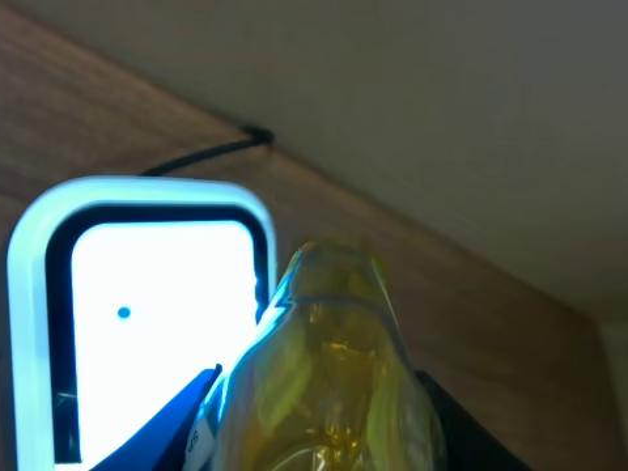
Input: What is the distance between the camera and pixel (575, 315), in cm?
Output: Roughly 61.2cm from the viewpoint.
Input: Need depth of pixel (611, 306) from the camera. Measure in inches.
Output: I'd say 22.8in.
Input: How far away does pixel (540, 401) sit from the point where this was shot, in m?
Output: 0.466m from the camera.
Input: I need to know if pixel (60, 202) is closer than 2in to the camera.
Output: No
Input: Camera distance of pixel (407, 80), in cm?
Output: Depth: 23.6cm.
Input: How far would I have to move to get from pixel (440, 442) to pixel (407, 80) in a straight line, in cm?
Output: Best guess: 20.8cm.
